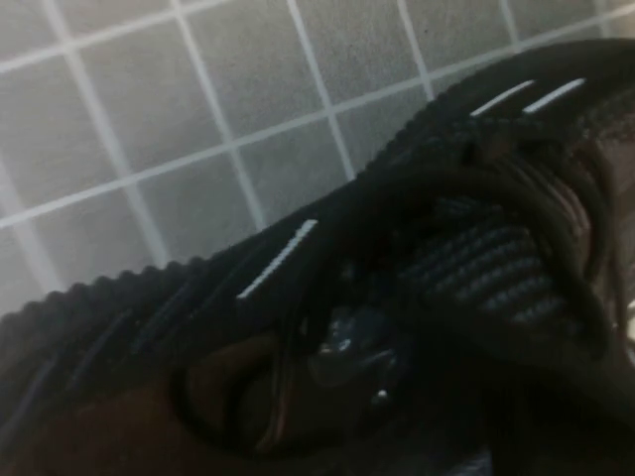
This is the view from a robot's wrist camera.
Q: What's the z-distance of the spot at pixel (432, 94) from the camera? Roughly is fine. Tell me briefly.
A: It's 23 cm away.
Q: Camera-to-spot at pixel (104, 29) range? Roughly is fine. Tell me briefly.
A: About 20 cm from the camera.
Q: how about the spot at pixel (146, 189), is it farther than 40 cm from the camera
A: No
Q: Guess how far the spot at pixel (250, 211) is from the lens. Roughly is fine. Tell me briefly.
A: Depth: 22 cm.
Q: From the camera's point of view, is the spot at pixel (81, 244) more than 10 cm away?
A: Yes
